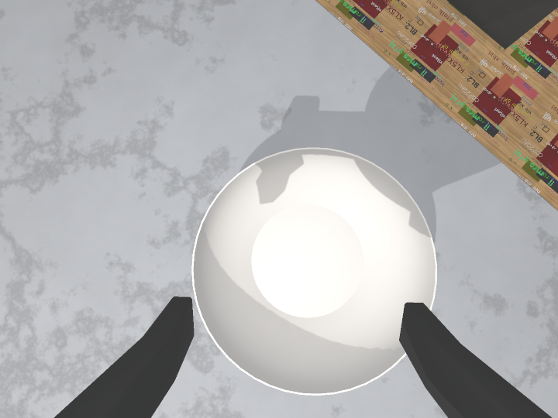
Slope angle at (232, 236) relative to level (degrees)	41°
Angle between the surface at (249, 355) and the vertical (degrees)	21°
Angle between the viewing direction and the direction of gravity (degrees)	4°
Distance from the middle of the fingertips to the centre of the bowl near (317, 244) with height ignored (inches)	1 in
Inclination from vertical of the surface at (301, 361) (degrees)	36°
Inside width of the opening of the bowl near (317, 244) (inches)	7 in
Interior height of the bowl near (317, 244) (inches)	2 in
